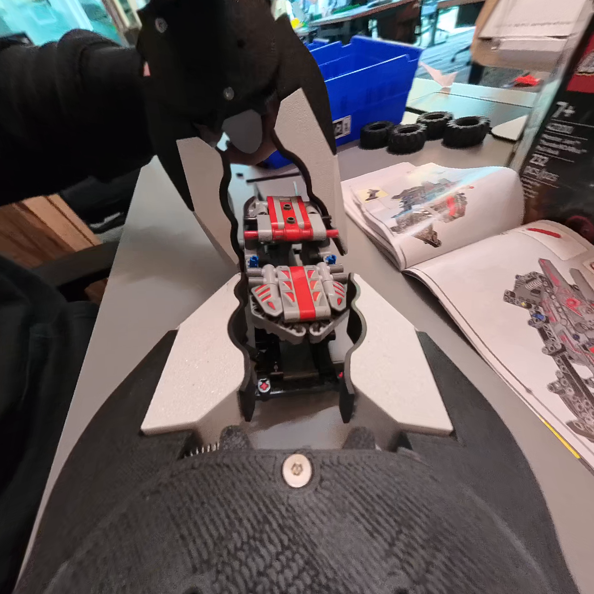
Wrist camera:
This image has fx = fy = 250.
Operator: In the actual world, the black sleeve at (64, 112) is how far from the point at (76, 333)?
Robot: I'd say 21.3 cm.
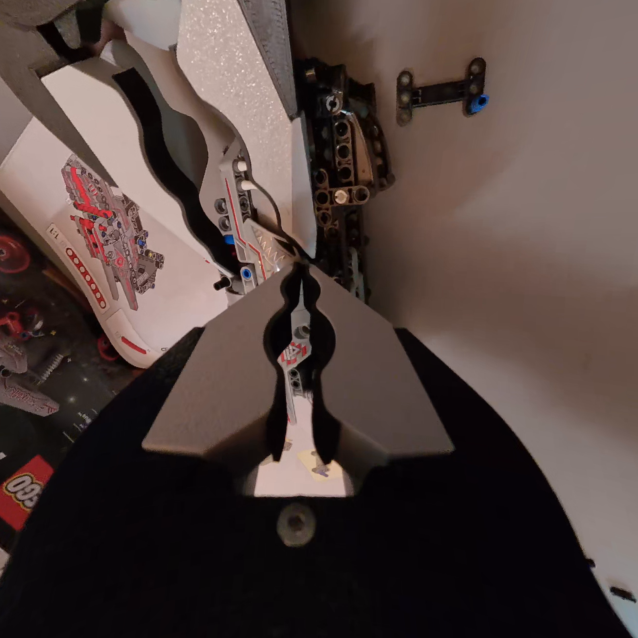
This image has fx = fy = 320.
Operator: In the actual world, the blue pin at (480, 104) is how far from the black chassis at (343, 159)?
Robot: I'd say 7.0 cm.
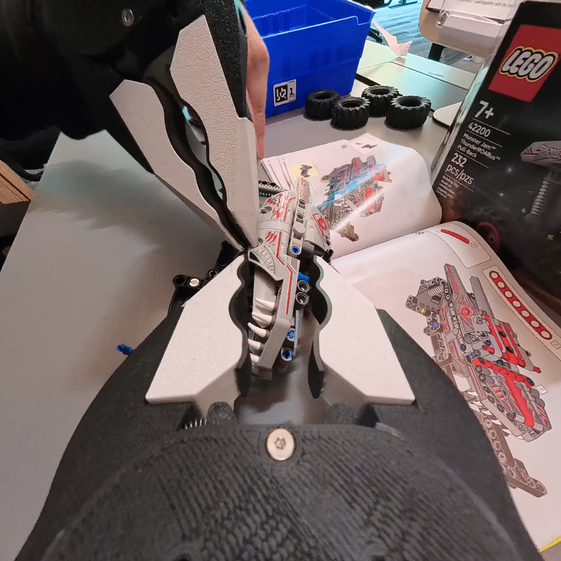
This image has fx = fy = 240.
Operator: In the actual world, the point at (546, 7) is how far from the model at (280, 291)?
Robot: I'd say 20.2 cm.
